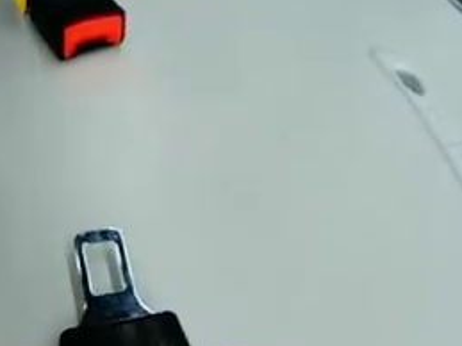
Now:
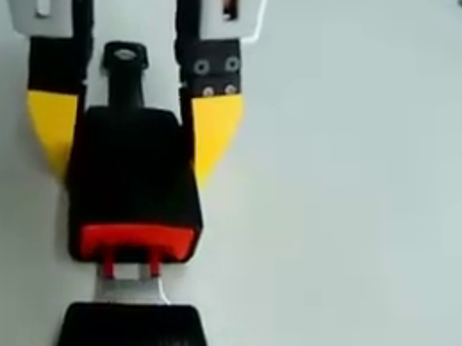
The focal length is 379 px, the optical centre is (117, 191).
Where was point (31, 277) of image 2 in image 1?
[6, 80]
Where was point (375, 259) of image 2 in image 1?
[242, 57]
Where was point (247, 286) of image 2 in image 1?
[146, 69]
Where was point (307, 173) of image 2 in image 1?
[184, 16]
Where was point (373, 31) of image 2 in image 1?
out of view
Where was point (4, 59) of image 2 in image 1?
out of view
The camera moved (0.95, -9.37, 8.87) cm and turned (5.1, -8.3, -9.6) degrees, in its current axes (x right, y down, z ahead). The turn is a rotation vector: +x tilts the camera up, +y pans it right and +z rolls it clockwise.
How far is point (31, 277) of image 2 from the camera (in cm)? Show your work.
Same point in image 1: (6, 80)
Lens distortion: too large to triangulate
Depth ≈ 15.2 cm
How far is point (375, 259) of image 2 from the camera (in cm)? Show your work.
Same point in image 1: (242, 57)
Lens distortion: too large to triangulate
Depth ≈ 16.4 cm
